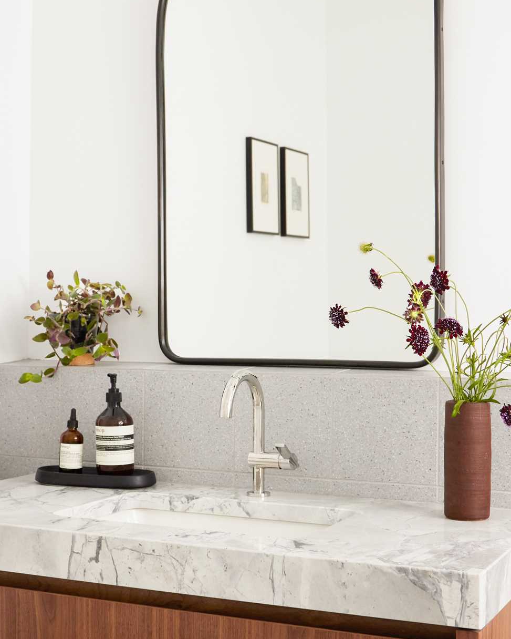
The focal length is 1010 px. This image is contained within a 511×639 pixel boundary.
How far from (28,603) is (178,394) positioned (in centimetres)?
61

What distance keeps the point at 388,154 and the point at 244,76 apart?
36 cm

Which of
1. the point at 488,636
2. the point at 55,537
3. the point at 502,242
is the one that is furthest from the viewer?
the point at 502,242

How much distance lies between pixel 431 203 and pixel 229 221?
42 cm

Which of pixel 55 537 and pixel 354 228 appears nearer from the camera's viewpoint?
pixel 55 537

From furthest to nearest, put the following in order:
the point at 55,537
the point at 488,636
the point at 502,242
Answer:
the point at 502,242, the point at 55,537, the point at 488,636

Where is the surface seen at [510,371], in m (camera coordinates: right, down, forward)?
(0.45, 0.09, 1.79)

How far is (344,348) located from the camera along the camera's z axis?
6.37 ft

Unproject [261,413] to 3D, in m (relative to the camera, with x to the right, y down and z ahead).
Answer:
(0.01, 0.17, 1.86)

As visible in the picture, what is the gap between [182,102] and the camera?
2.14 metres

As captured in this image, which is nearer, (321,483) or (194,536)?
(194,536)

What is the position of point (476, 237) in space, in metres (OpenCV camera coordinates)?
(0.40, -0.15, 1.87)

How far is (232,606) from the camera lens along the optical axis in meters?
1.44

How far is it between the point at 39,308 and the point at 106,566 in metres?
0.86

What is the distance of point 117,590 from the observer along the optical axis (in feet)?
4.99

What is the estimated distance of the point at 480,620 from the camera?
126cm

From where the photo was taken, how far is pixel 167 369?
207cm

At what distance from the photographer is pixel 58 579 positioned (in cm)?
156

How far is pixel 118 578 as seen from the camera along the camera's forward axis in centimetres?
148

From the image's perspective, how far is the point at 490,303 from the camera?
1.85 meters

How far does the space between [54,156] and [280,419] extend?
0.83 metres

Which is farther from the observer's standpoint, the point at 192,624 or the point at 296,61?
the point at 296,61

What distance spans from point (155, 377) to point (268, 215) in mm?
399
